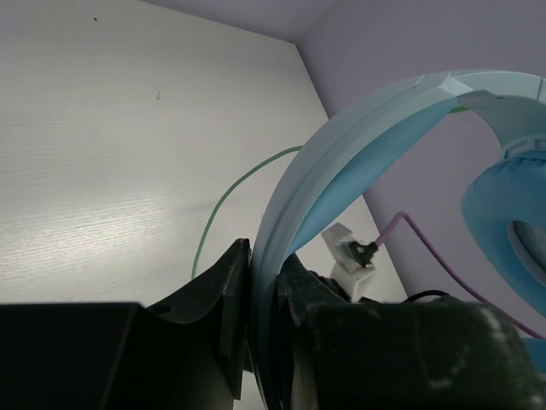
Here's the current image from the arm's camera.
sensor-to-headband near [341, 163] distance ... 10 centimeters.
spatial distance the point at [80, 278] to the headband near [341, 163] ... 35 centimeters.
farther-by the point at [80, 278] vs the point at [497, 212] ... 20 centimeters.
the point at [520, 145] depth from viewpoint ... 14 centimeters.
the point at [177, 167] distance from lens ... 49 centimeters.
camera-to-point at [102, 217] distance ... 39 centimeters.
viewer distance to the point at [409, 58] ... 70 centimeters.
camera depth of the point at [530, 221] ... 14 centimeters.
